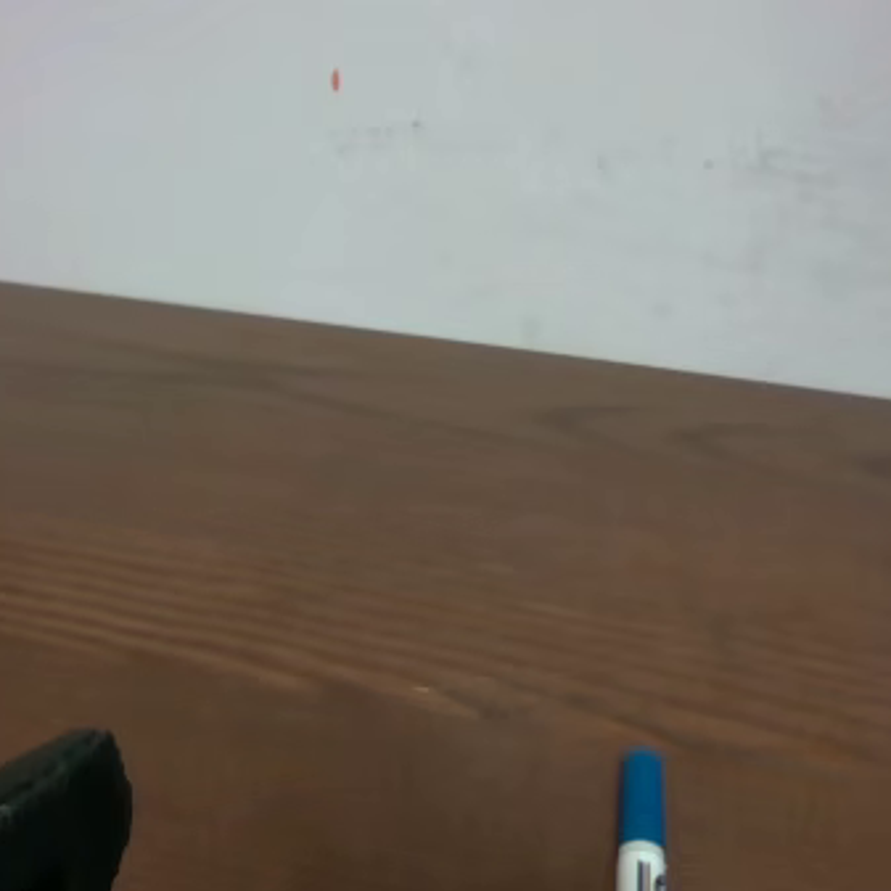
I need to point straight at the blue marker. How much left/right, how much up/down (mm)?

36 millimetres right, 145 millimetres down

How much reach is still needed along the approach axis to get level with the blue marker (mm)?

about 102 millimetres

